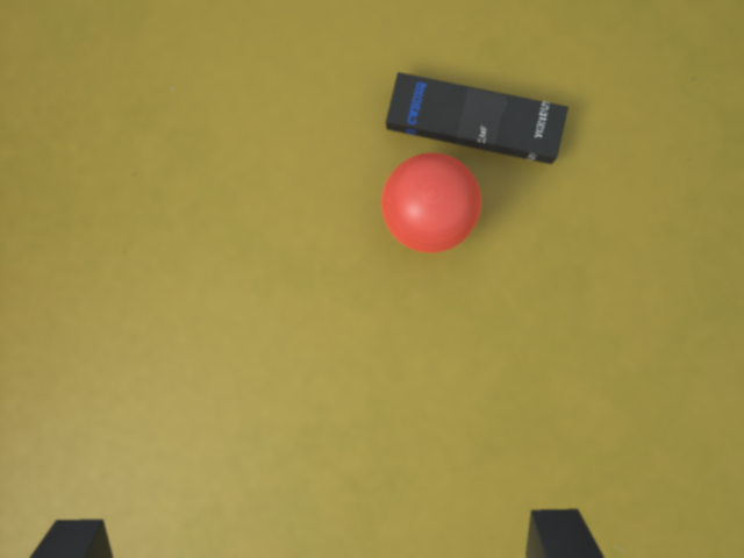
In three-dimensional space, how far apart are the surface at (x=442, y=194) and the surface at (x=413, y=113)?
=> 0.06 m
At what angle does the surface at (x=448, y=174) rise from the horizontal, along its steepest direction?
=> 29 deg
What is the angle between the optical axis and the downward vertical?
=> 6 deg
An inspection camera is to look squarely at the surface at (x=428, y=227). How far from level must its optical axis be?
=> 51 deg
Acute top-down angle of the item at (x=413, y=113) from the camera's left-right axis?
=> 13 deg
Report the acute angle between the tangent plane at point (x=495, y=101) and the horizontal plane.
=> 0 deg
